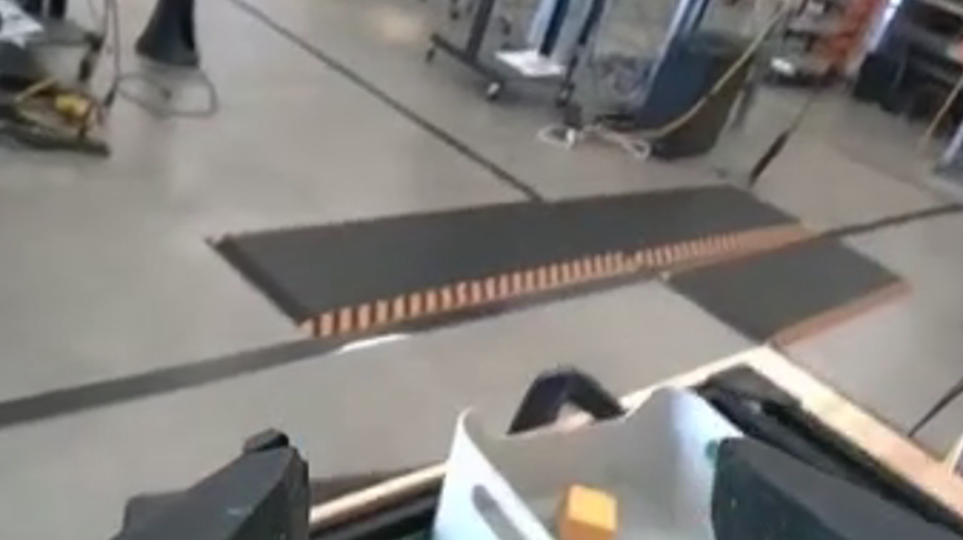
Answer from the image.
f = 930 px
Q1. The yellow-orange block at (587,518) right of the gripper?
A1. yes

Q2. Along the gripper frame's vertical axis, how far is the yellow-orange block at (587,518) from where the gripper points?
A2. down 0.239 metres

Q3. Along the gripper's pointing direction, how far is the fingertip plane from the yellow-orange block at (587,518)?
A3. roughly 0.368 metres

